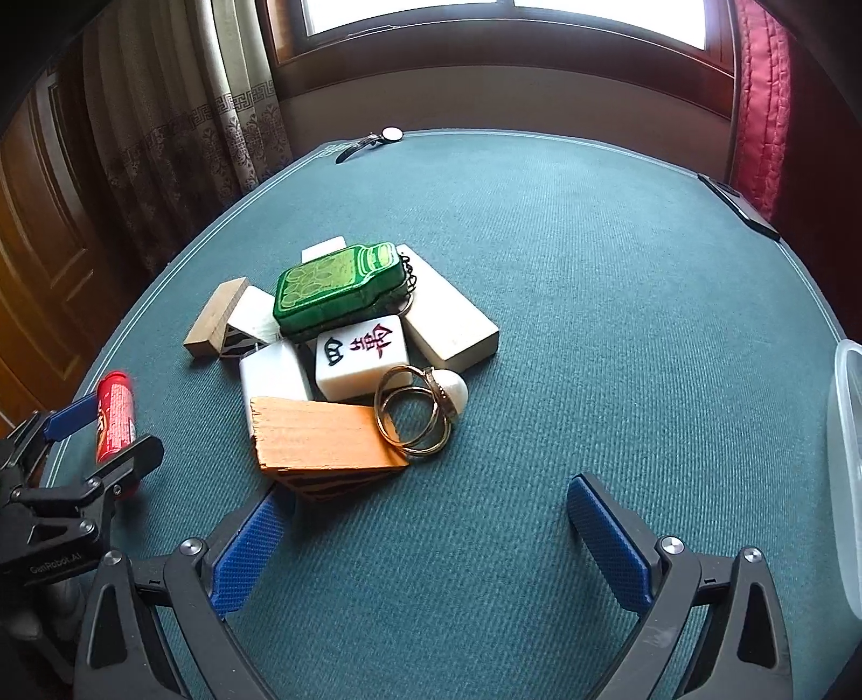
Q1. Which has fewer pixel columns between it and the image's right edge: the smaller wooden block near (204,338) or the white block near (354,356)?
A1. the white block

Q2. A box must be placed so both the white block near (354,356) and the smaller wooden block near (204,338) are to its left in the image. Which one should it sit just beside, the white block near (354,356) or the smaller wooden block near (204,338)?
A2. the white block

